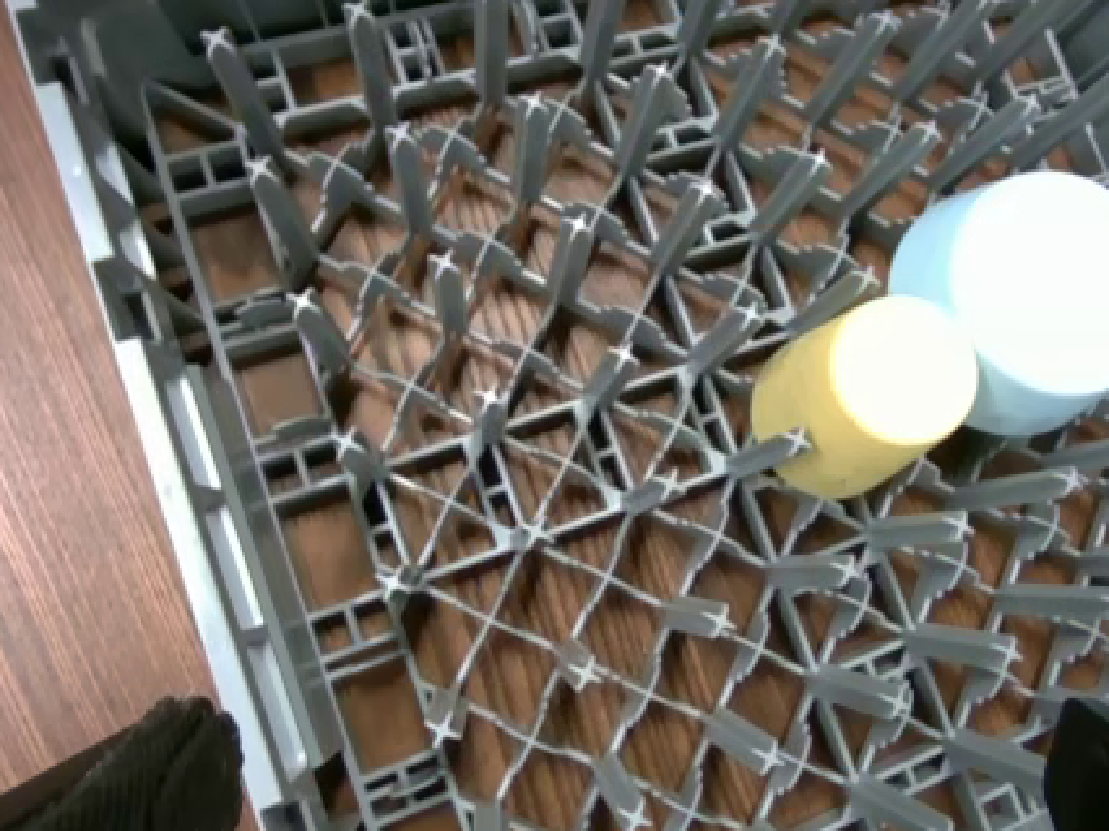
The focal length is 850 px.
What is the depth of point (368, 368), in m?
0.381
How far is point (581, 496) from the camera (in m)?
0.393
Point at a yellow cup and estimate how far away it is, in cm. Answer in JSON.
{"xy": [870, 381], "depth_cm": 30.9}
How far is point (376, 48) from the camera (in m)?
0.358
